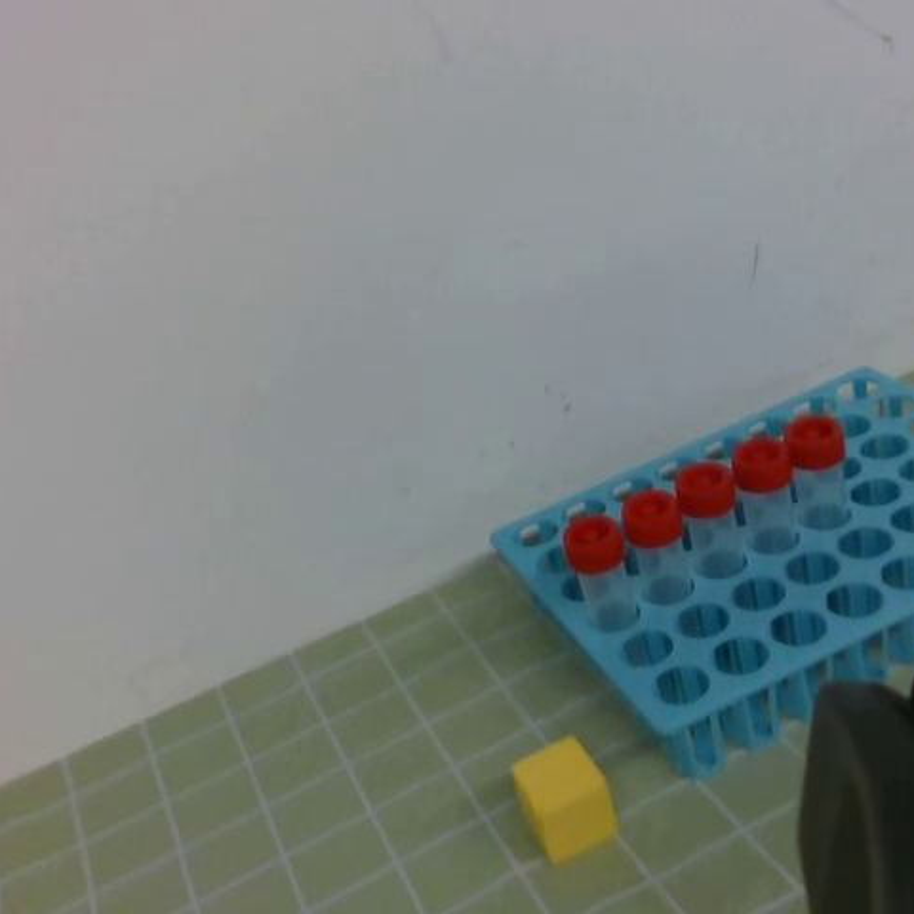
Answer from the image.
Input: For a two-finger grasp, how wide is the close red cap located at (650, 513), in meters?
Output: Around 0.029 m across.
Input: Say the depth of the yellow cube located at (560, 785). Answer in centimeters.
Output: Looks like 55.0 cm.
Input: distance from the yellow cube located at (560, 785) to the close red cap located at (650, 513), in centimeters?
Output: It comes to 14.3 cm.
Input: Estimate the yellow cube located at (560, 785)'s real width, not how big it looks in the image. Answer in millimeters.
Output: 40 mm or so.
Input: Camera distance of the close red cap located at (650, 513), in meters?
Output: It's about 0.593 m away.
